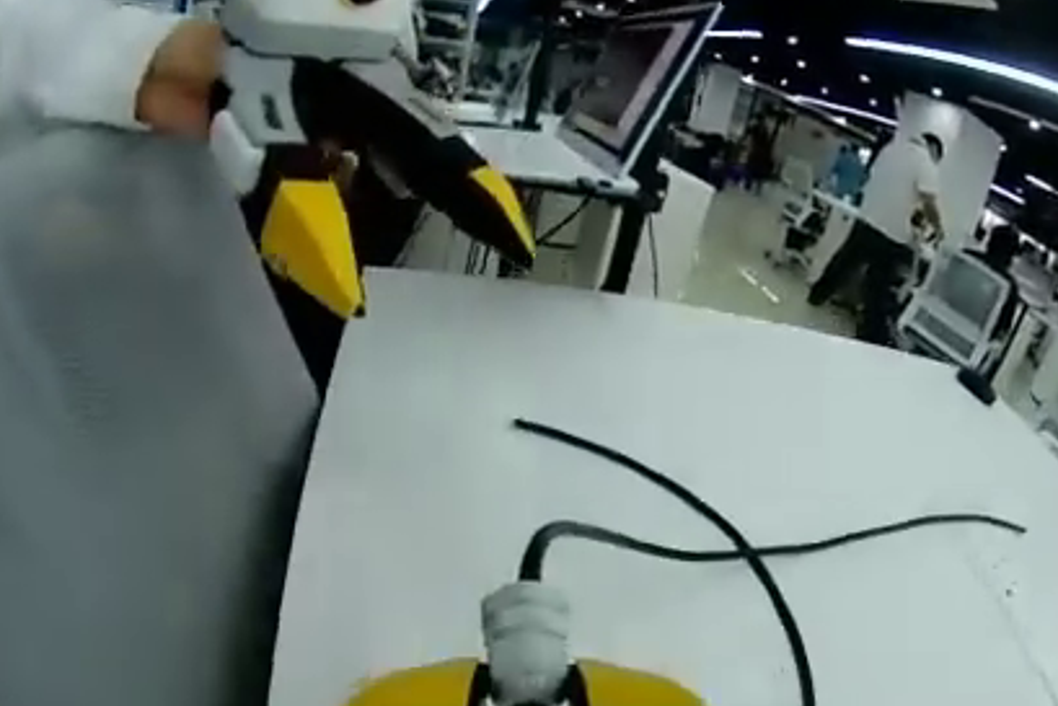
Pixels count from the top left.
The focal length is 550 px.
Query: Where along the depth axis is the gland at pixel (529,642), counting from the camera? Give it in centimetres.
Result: 11.8 centimetres.
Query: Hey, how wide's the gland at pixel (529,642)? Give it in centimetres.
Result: 2.0 centimetres.
